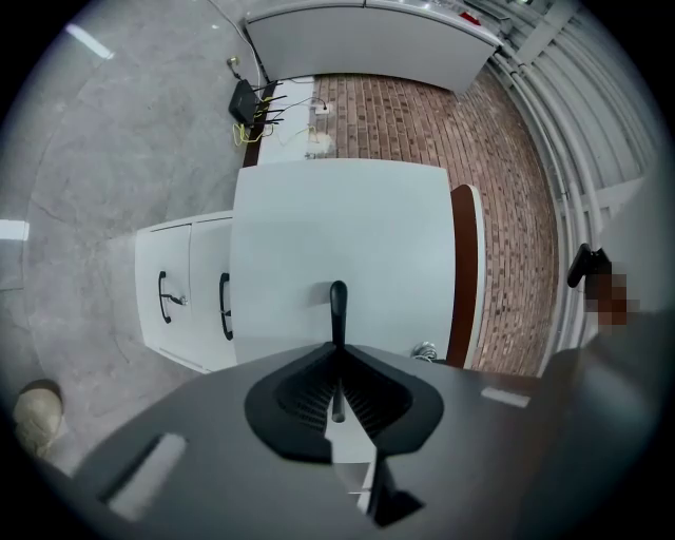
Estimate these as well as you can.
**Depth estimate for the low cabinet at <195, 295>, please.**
9.2 inches

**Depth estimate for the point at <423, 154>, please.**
29.2 inches

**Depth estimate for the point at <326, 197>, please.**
4.9 inches

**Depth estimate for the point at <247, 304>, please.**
4.7 inches

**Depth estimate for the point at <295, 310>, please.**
4.9 inches

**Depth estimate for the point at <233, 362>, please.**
9.2 inches

